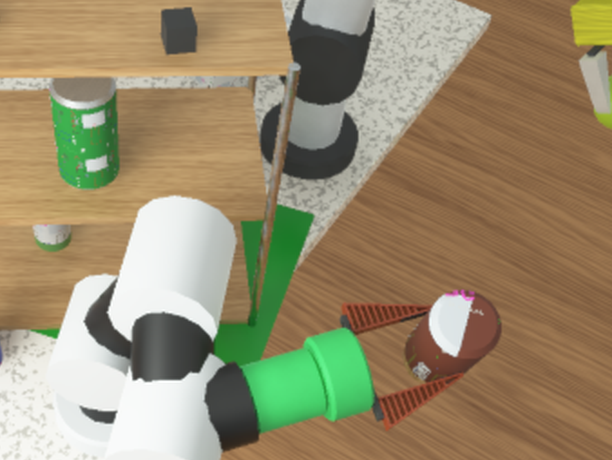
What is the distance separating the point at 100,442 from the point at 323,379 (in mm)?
312

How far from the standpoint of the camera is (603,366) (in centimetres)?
221.1

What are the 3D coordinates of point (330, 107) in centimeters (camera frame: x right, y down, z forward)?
(3.1, -16.2, 123.4)

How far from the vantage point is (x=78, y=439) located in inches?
37.26

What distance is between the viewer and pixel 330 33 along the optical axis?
3.707ft

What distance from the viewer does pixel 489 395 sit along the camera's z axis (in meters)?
2.11

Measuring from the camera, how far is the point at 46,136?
1.00 m

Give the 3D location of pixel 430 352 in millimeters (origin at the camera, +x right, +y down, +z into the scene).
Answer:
(109, 108, 798)

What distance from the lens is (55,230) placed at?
1107 millimetres

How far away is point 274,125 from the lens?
130.7 cm

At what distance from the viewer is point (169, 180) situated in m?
0.98

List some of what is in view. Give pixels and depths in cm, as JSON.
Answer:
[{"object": "block", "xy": [178, 31], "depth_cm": 79.2}, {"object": "can", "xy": [86, 131], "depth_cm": 88.4}]
